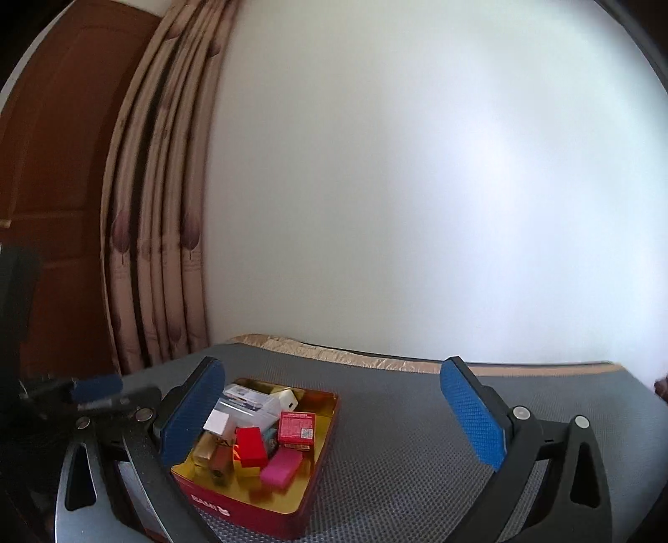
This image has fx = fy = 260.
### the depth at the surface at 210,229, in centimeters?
The depth is 91.3 cm.

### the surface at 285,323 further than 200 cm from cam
no

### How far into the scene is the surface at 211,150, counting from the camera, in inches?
It's 35.0 in away.

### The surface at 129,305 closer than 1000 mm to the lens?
yes

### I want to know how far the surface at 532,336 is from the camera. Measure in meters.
Around 0.515 m.

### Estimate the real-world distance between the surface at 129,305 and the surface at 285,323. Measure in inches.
Somewhere around 22.0 in.

